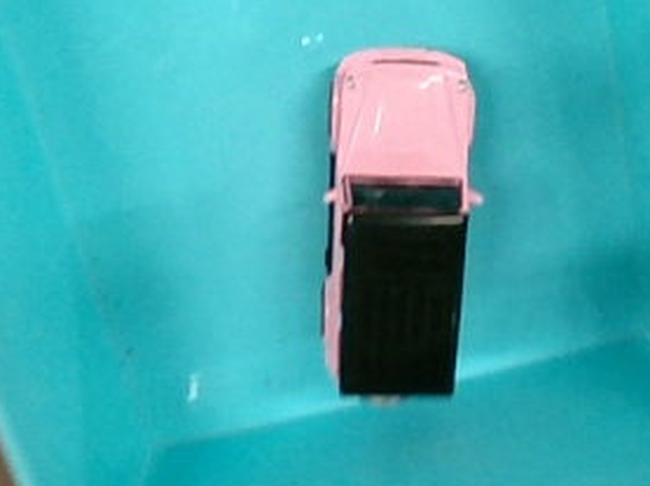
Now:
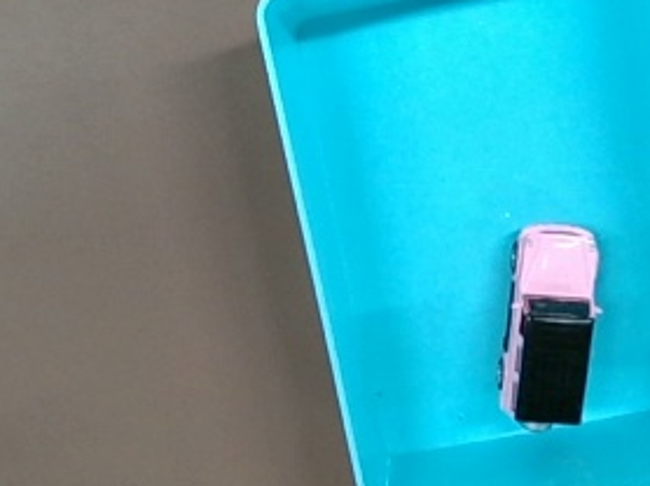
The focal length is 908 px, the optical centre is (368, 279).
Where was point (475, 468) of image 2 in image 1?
[286, 464]
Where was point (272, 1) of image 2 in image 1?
out of view
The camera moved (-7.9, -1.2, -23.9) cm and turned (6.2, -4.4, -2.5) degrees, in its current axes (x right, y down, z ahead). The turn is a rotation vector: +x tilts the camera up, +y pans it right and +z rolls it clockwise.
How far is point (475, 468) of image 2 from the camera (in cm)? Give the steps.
Same point in image 1: (286, 464)
Lens distortion: small
With the camera's turn undone = (286, 464) rotated by (-6.2, 4.4, 2.5) degrees = (344, 566)
Disparity in x = 344 - 475 = -131 px
Pixels from centre = 344 - 368 = -24 px
Depth = (focal length · move right - pixels from centre · move ahead) / disparity = (908 · (-7.9) - (-24) · (-23.9)) / (-131) = (-7173.2 - 573.6) / (-131) = -7746.8 / (-131) = 59.1 cm
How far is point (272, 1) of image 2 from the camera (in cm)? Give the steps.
Same point in image 1: out of view, so can't triangulate
Estimated depth ≈ 46.3 cm
